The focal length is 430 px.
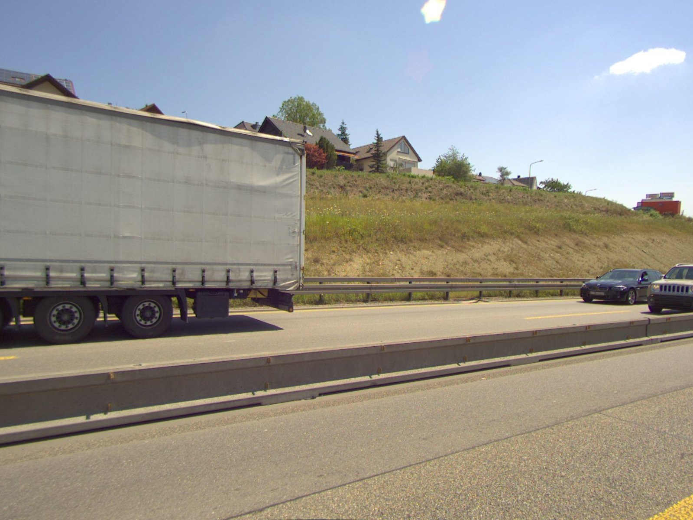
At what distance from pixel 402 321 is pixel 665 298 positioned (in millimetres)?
10669

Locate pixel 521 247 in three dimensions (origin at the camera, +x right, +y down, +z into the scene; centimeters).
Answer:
(1234, -85, 3101)

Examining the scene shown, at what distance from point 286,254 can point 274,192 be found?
4.28ft

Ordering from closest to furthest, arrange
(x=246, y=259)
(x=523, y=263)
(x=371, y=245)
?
1. (x=246, y=259)
2. (x=371, y=245)
3. (x=523, y=263)

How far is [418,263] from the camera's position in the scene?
76.0 feet

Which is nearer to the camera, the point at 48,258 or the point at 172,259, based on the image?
the point at 48,258

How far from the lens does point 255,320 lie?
9.68 metres

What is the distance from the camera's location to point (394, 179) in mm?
47822

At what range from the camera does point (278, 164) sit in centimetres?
899

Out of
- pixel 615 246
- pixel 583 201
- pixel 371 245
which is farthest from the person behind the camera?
pixel 583 201

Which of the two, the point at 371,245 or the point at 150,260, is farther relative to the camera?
the point at 371,245

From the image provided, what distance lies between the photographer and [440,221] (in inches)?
1139

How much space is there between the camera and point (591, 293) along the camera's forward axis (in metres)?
19.5

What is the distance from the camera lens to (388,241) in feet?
78.9

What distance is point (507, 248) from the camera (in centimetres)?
2979

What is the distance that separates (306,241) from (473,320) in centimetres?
472

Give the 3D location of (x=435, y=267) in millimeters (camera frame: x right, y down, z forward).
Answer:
(4833, 372, 23570)

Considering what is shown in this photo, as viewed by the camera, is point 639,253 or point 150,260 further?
point 639,253

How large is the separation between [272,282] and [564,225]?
37.2m

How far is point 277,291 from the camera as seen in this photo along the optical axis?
945 centimetres

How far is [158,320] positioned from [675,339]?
35.8 ft

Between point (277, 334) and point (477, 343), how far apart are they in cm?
385

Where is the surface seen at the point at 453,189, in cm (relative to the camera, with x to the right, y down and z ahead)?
(1240, -796, 5067)
